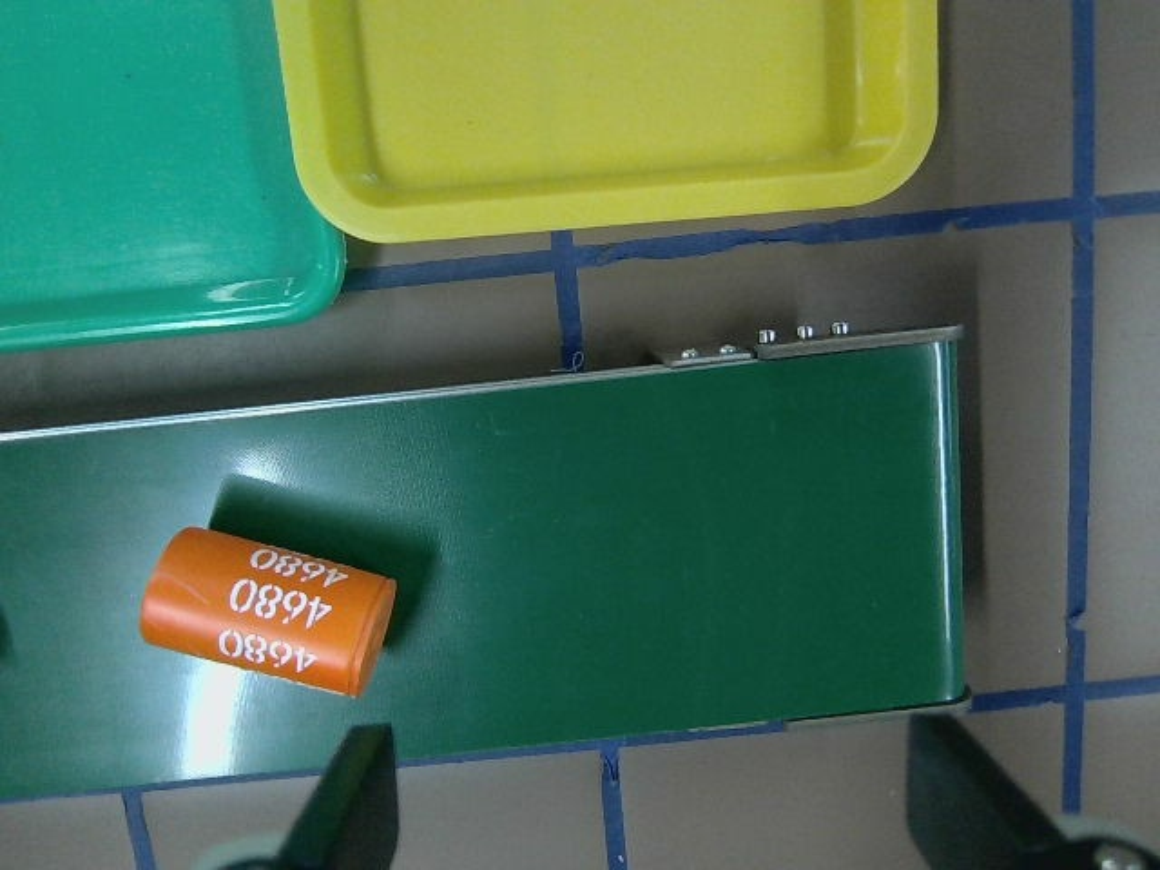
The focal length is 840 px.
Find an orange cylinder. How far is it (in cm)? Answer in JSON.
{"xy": [276, 611], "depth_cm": 31.7}
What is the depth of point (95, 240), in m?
0.375
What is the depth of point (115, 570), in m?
0.336
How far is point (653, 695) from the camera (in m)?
0.346
